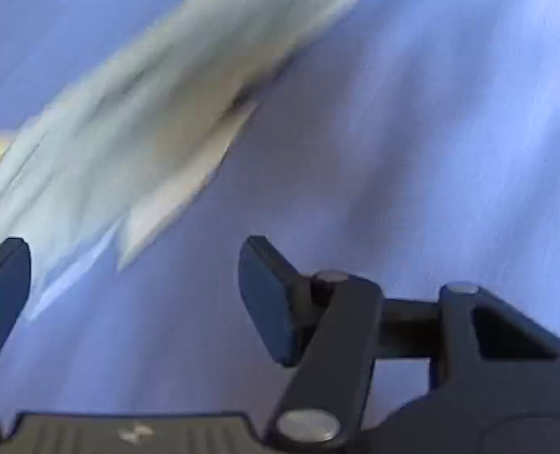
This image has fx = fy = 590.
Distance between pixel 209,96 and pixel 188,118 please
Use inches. Around 0.5 inches
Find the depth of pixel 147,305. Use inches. Around 8.5 inches
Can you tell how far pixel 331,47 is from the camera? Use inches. Around 8.4 inches
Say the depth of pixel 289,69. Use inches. Around 8.7 inches
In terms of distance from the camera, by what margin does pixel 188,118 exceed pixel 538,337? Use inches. Around 6.1 inches
